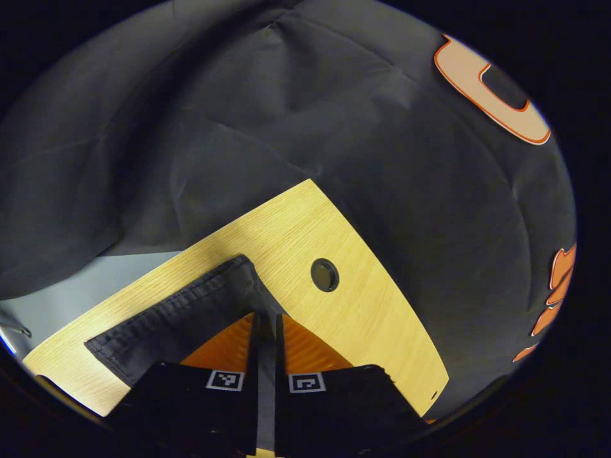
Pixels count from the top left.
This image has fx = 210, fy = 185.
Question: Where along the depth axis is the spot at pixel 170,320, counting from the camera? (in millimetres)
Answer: Approx. 132 mm

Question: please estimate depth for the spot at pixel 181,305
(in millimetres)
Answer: Approx. 147 mm

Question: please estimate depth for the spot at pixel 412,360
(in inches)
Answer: Approx. 12.9 in

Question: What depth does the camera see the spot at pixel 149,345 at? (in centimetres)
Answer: Approx. 10.6 cm

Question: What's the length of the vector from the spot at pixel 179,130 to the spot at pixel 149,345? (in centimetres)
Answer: Approx. 51.1 cm

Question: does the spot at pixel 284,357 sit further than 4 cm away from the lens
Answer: Yep

